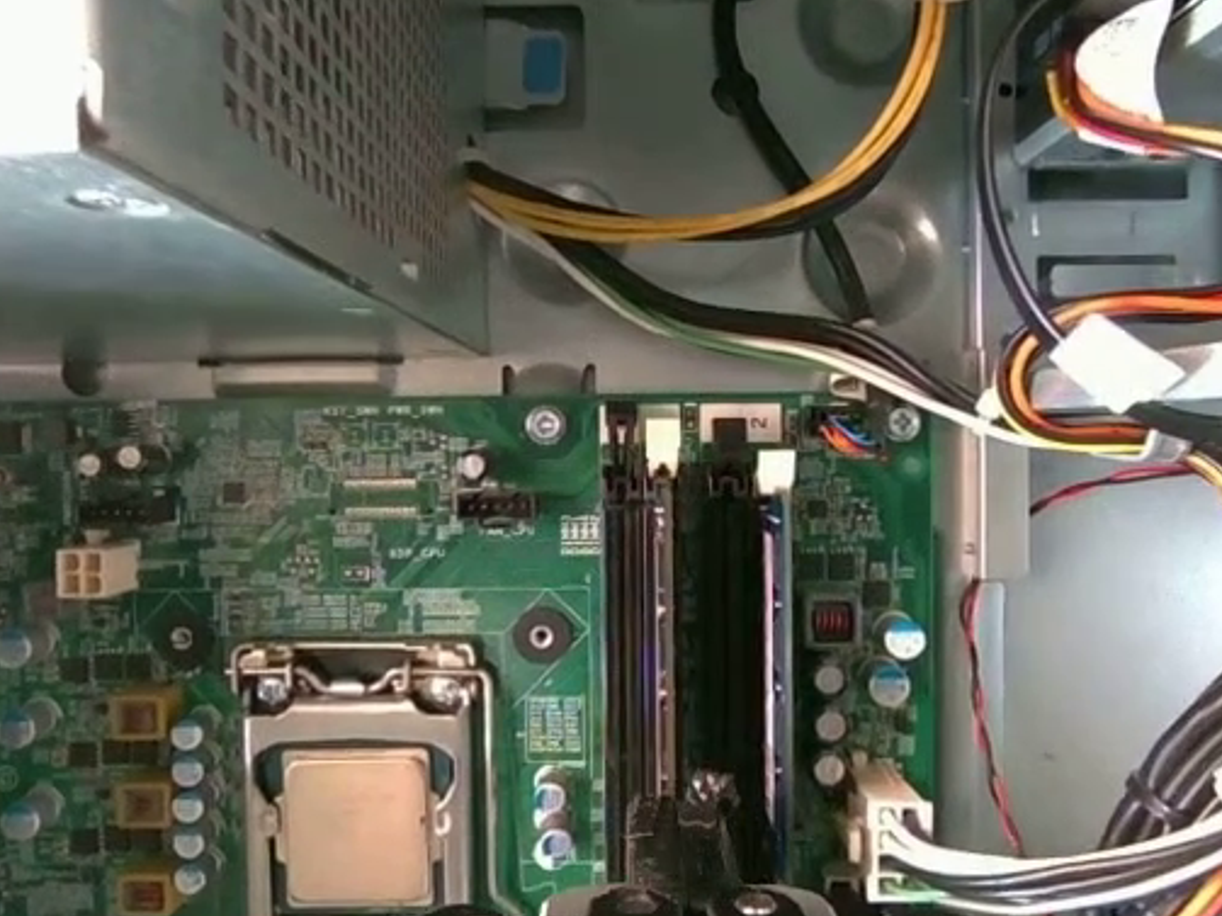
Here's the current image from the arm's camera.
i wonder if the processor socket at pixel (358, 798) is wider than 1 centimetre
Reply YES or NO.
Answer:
YES
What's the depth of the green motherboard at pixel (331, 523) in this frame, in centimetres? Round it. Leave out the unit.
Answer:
20
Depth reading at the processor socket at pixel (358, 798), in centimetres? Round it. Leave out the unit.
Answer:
19
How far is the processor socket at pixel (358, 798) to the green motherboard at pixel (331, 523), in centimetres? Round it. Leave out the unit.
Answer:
6
